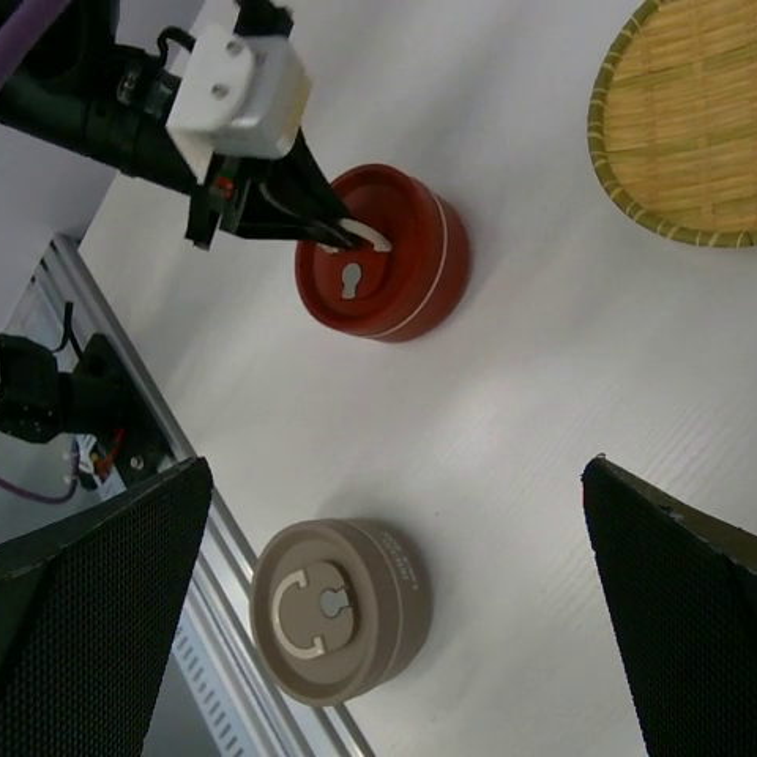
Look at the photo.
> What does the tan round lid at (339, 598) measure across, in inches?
4.9
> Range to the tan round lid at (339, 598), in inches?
15.2
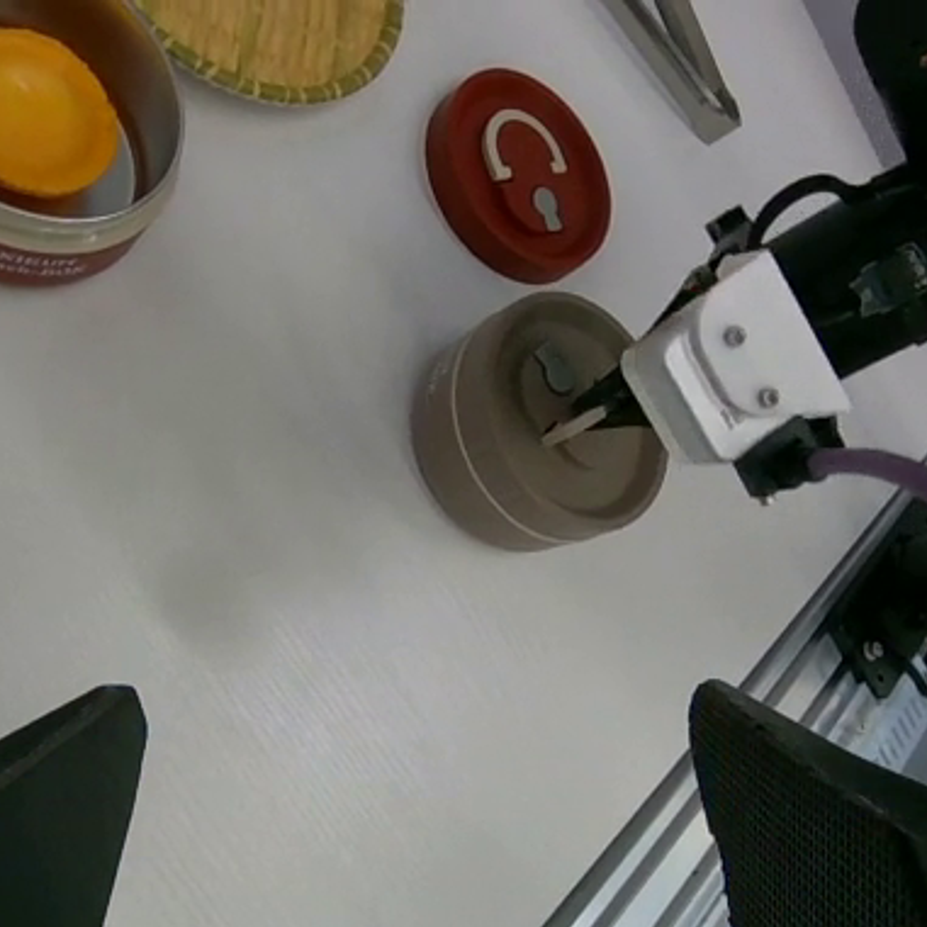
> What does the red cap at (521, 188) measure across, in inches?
4.4
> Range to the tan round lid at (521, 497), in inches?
16.6
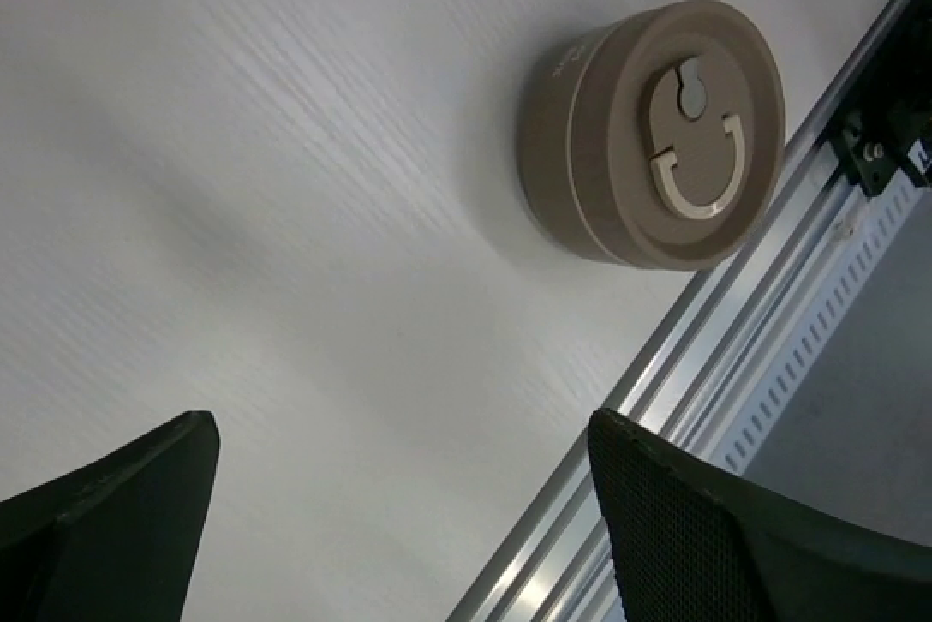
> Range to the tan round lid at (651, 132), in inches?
11.0
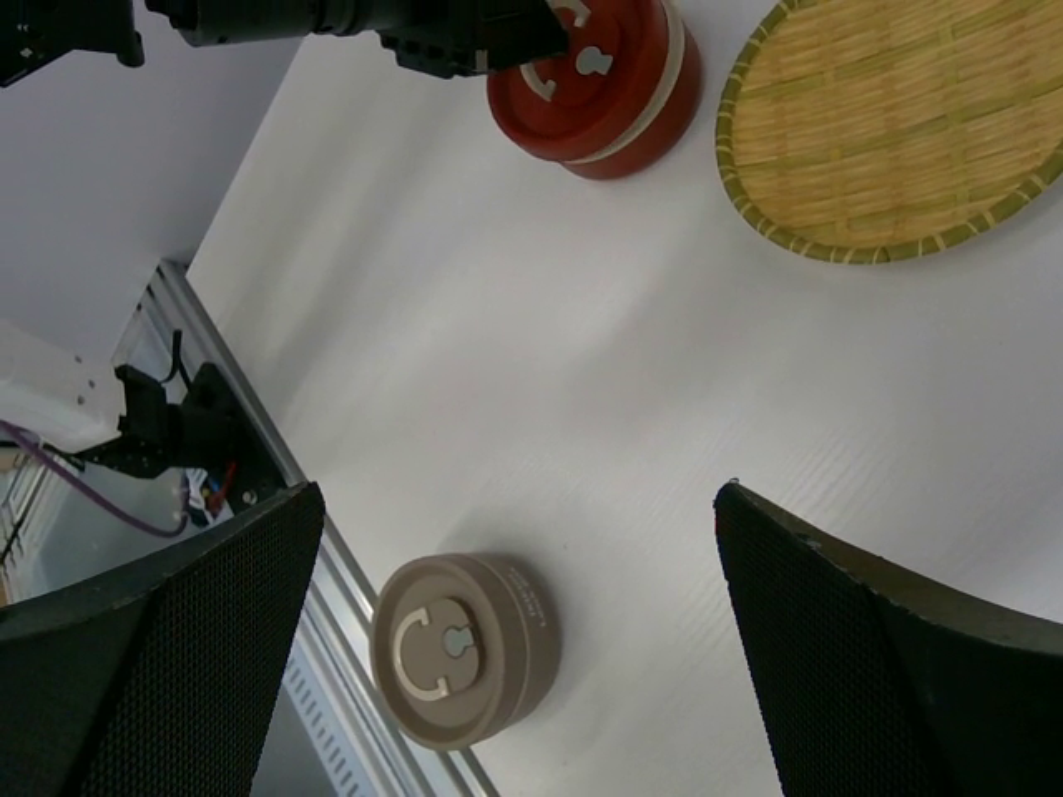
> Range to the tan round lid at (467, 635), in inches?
15.2
